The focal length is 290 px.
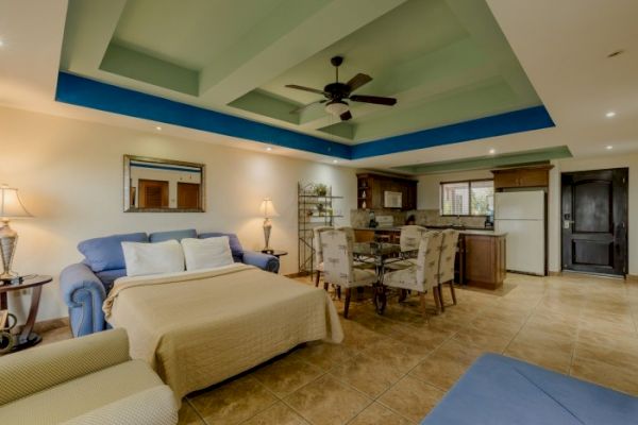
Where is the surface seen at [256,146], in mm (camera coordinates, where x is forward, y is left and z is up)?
(4508, 966, 1033)

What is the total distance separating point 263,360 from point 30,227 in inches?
116

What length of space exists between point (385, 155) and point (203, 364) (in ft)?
14.5

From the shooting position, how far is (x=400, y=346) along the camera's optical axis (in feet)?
8.82

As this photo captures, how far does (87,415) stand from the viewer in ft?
3.28

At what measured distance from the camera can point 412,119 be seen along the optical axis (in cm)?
454

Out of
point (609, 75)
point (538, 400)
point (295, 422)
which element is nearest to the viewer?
point (538, 400)

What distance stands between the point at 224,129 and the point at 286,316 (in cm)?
266

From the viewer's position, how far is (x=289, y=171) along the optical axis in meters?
5.41

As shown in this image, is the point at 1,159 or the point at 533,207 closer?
the point at 1,159

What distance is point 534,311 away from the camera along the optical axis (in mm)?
3609

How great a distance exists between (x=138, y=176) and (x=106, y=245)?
0.96m

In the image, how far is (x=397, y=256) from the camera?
13.8ft

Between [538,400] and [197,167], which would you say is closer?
[538,400]

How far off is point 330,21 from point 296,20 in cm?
25

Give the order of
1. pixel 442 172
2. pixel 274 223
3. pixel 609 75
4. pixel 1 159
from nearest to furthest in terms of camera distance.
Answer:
1. pixel 609 75
2. pixel 1 159
3. pixel 274 223
4. pixel 442 172

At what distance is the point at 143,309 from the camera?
2092 millimetres

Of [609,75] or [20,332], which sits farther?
[20,332]

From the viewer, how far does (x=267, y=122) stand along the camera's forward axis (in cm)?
422

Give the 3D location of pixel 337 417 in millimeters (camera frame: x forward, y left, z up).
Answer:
(1777, -114, -1254)

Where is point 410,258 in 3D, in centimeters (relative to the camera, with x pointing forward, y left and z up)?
(405, -128, -65)

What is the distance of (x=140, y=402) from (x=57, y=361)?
1.96 feet

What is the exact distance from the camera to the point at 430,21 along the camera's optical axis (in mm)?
2420
